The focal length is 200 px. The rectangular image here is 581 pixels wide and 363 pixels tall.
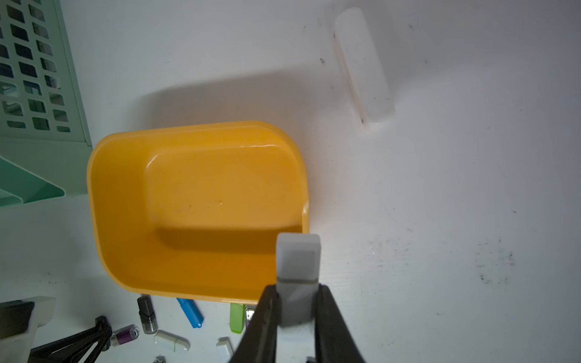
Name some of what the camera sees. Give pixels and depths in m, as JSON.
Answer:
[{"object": "box", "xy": [94, 188], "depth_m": 0.227}, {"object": "white oblong bar", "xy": [363, 65], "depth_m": 0.181}, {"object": "white drive", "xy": [298, 260], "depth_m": 0.084}]

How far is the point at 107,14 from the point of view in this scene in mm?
265

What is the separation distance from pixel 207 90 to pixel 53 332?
1.561 ft

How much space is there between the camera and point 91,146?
0.974 ft

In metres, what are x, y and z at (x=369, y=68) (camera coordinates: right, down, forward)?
(0.071, -0.093, 0.181)

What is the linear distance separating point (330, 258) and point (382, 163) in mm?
118

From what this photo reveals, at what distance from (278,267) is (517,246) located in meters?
0.263

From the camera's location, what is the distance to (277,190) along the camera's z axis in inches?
9.56

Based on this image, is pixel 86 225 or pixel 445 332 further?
pixel 86 225

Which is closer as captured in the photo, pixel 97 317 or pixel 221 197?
pixel 221 197

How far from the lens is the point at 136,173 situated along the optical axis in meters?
0.266

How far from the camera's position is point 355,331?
0.811 ft

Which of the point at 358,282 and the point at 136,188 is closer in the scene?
the point at 358,282

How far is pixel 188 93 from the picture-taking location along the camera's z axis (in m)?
0.254

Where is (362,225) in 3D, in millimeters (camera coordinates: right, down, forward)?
(82, 47, 231)

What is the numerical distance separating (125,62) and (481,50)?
40.7 centimetres

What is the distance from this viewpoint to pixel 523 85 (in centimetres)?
18.8

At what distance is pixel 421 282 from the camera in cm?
22.6
